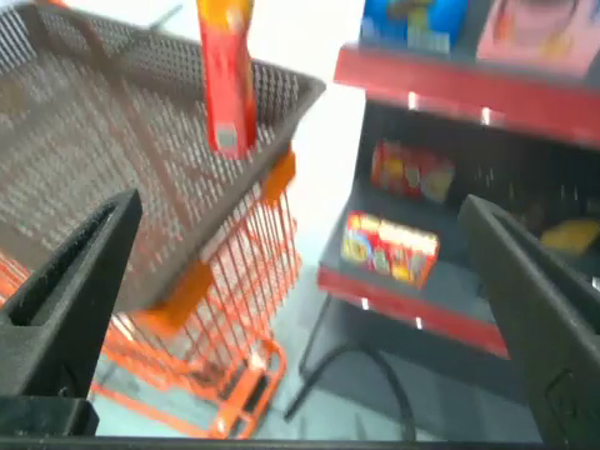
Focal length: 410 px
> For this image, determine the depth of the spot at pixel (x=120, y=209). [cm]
The spot at pixel (x=120, y=209) is at a depth of 10.8 centimeters.
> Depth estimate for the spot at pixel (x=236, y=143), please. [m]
From the viewpoint of this photo, the spot at pixel (x=236, y=143) is 0.448 meters away.
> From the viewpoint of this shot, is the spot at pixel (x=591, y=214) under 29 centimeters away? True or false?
False.
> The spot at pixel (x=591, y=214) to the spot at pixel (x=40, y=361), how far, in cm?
Straight-line distance, the spot at pixel (x=591, y=214) to the spot at pixel (x=40, y=361): 81.4 centimeters.
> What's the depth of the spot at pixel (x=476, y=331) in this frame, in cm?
From where the picture was taken, the spot at pixel (x=476, y=331) is about 65.6 centimeters away.
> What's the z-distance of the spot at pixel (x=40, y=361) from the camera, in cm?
In camera coordinates, the spot at pixel (x=40, y=361) has a depth of 6.8 centimeters.
